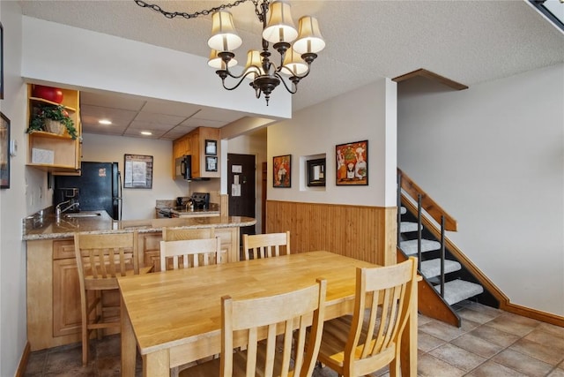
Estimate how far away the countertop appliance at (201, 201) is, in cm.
505.9
